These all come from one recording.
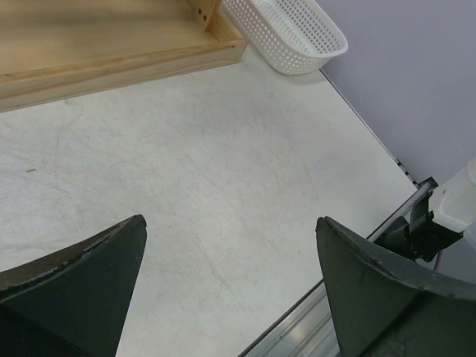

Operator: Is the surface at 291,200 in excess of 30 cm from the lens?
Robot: yes
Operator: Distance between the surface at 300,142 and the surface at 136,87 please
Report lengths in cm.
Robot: 33.7 cm
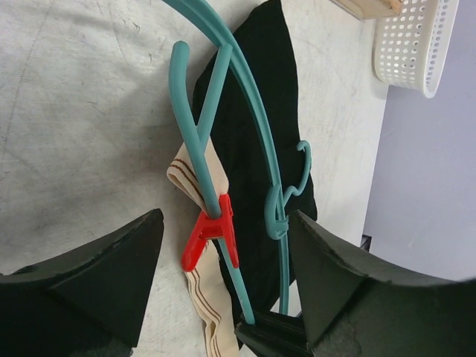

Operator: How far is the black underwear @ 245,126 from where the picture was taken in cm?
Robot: 25.4 cm
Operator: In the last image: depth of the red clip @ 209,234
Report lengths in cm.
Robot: 15.0 cm
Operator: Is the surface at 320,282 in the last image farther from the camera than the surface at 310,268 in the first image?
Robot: no
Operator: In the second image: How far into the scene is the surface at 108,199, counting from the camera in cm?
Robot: 17.6 cm
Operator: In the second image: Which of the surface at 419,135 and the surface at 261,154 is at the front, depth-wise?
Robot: the surface at 261,154
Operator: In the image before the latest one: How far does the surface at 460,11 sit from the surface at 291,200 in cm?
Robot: 53.2 cm
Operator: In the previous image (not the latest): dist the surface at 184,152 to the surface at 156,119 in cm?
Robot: 7.5 cm
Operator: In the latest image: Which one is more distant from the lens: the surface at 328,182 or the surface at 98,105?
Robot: the surface at 328,182
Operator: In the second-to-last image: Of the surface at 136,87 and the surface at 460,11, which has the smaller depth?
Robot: the surface at 136,87
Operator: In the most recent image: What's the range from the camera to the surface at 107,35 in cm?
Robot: 15.6 cm
